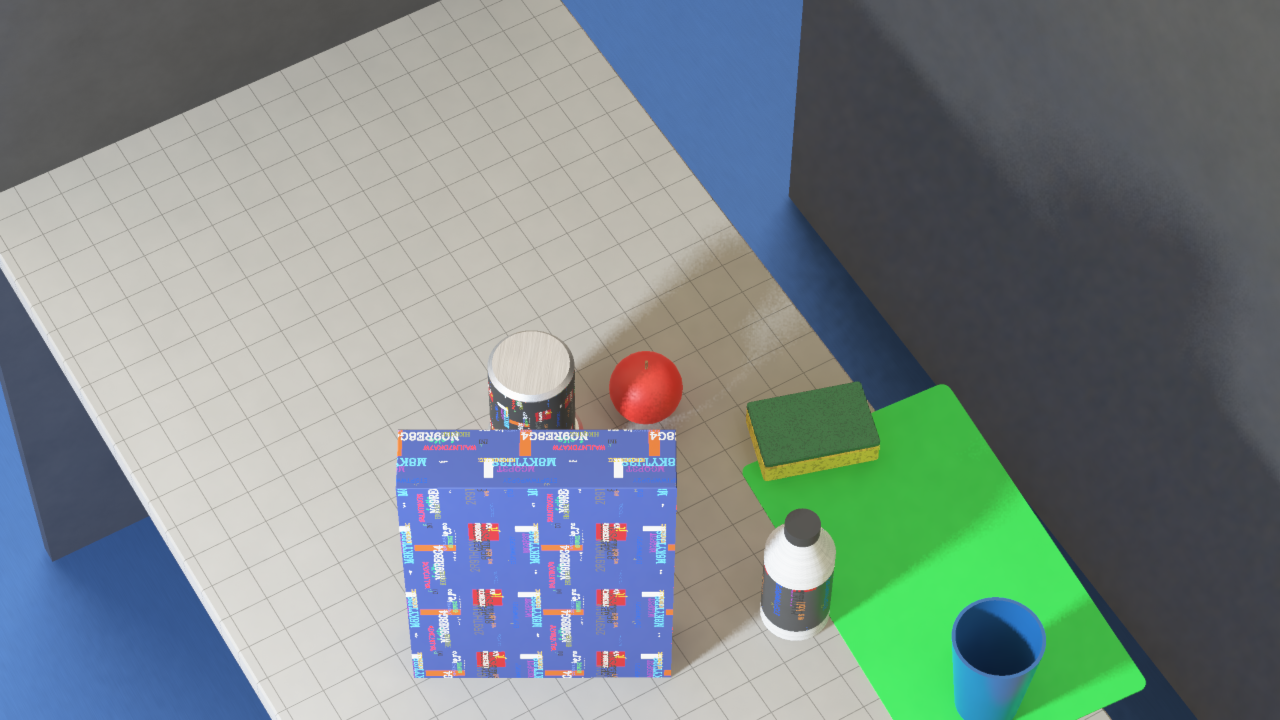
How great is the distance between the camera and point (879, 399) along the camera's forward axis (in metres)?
3.69

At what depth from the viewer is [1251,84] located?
2.80m

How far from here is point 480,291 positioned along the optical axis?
3.00 m

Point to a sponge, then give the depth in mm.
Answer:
(812, 431), 2880 mm

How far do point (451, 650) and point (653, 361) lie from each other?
0.33 metres

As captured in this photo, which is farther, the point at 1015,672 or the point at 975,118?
the point at 975,118

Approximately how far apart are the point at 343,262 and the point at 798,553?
0.57 metres

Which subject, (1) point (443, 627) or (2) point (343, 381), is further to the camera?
(2) point (343, 381)

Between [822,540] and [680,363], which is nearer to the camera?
[822,540]

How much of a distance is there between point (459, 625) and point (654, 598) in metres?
0.17

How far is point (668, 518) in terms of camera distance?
2564 millimetres

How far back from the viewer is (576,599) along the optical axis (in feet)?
8.74

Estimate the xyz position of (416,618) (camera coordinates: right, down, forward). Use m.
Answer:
(-0.183, 0.212, 2.687)

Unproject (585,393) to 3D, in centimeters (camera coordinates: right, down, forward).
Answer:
(-4.9, 3.0, 293.7)

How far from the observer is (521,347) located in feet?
9.15

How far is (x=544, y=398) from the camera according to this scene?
2.76m

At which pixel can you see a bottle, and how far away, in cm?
(797,577), 271.0 cm

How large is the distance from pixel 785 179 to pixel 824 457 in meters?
1.04

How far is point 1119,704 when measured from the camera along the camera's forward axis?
347.2 cm
